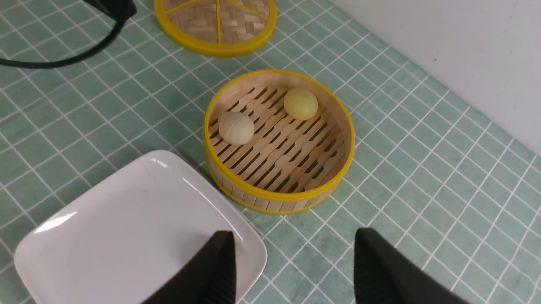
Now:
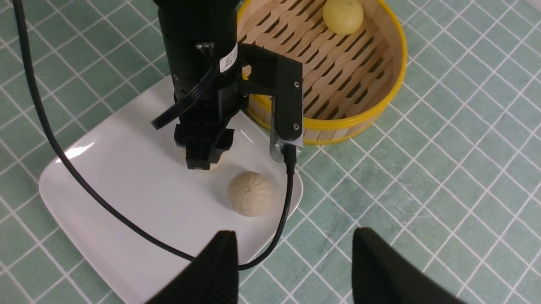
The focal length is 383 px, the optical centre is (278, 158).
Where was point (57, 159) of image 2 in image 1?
[35, 230]
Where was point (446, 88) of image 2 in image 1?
[391, 165]
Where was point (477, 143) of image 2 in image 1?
[421, 212]
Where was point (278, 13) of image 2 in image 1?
[245, 102]
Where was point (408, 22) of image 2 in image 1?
[357, 109]
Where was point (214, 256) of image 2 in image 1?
on the gripper
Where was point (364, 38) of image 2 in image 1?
[320, 123]
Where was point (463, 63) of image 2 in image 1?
[404, 143]
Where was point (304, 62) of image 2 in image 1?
[268, 142]
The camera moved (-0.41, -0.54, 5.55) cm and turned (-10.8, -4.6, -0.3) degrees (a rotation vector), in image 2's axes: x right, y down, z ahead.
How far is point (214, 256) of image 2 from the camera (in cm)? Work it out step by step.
Same point in image 1: it moves with the camera, so can't triangulate
Depth by eye: about 9.6 cm
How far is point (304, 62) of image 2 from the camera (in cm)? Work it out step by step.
Same point in image 1: (268, 142)
Lens distortion: small
Without the rotation = (268, 142) rotated by (10.8, 4.6, 0.3) degrees = (299, 68)
Disparity in y = 68 - 62 = 6 px, too small to triangulate
Depth by eye: about 51.9 cm
